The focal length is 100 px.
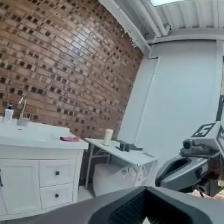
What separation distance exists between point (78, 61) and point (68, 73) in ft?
0.673

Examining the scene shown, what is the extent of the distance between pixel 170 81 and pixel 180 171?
1.779 meters

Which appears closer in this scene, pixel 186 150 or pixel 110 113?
pixel 186 150

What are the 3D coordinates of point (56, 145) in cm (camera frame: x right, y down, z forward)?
(-41.3, 21.9, 71.9)

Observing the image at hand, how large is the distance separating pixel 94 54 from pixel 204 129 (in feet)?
5.295

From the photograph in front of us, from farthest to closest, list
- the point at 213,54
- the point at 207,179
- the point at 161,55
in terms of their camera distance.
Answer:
the point at 161,55, the point at 213,54, the point at 207,179

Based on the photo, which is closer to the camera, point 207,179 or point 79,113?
point 207,179

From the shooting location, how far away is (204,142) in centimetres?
13.9

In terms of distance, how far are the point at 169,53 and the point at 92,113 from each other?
69.99 inches

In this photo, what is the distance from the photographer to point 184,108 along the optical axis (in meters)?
1.285

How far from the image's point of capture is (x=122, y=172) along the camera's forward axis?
0.951 metres

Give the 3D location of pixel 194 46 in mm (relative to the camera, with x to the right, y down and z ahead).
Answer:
(1401, -1351, 1446)

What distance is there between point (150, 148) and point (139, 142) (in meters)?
0.216

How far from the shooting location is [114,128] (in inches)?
72.58

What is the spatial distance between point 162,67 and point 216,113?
123.0 centimetres

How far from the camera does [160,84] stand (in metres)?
1.655

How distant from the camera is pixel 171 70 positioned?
1.596 meters

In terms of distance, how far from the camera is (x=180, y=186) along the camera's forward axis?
0.100 meters

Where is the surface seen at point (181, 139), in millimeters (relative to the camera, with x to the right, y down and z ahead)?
(964, 357, 1182)

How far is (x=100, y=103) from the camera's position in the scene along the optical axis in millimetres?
1599

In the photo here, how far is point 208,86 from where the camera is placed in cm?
112.6

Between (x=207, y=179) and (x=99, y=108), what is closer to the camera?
(x=207, y=179)

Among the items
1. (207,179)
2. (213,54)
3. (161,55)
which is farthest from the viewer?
(161,55)
